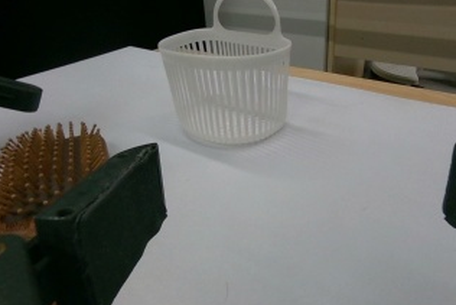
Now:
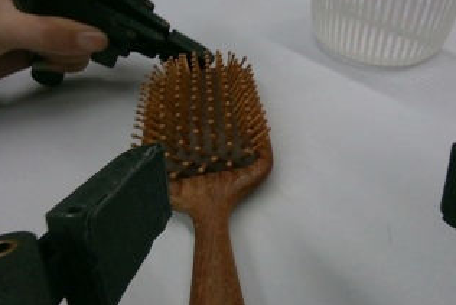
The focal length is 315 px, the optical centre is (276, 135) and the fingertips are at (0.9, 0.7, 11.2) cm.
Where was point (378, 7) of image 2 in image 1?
[232, 95]
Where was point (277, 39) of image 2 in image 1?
[149, 130]
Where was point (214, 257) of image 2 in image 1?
out of view
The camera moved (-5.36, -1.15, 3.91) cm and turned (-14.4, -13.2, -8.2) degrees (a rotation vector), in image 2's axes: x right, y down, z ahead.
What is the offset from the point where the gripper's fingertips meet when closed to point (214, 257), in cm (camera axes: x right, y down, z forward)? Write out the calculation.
Match in image 1: out of view, so can't triangulate
Depth by eye: about 14.6 cm
Right of the camera = (x - centre x) * depth / focal length = (214 - 276) * 14.6 / 315 = -2.9 cm
Down from the camera = (y - centre y) * depth / focal length = (257 - 135) * 14.6 / 315 = 5.7 cm
Offset = (right, down, depth) - fingertips = (-2.9, 5.7, 14.6) - (0.9, 0.7, 11.2) = (-3.8, 5.0, 3.4) cm
Between the fingers? no
